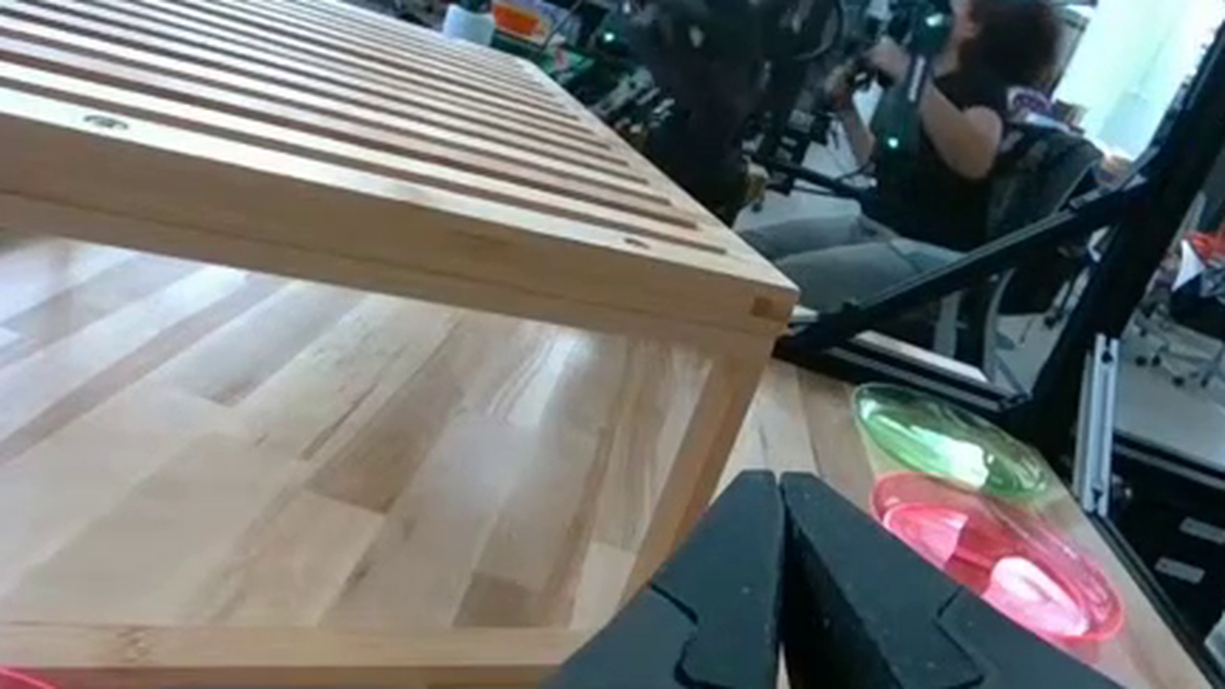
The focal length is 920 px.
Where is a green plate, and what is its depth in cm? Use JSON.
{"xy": [927, 433], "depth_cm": 71.8}
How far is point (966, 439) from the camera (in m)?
0.74
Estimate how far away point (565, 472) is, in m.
0.49
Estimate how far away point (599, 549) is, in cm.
43.6
